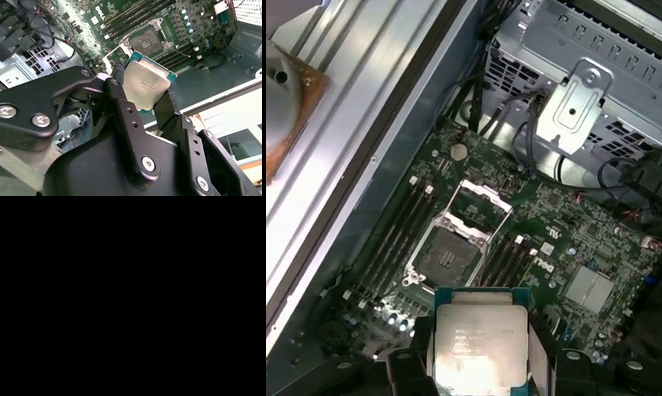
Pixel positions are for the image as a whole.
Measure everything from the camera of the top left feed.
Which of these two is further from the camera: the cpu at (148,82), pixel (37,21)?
I'd go with pixel (37,21).
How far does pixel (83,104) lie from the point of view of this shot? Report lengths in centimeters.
Estimated at 10 centimeters.
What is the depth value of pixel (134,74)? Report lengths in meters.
I'd say 0.14 meters.
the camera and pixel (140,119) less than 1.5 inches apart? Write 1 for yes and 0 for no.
0
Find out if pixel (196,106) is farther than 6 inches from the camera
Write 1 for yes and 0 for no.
1
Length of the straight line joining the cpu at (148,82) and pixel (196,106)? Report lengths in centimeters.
Just about 15 centimeters.
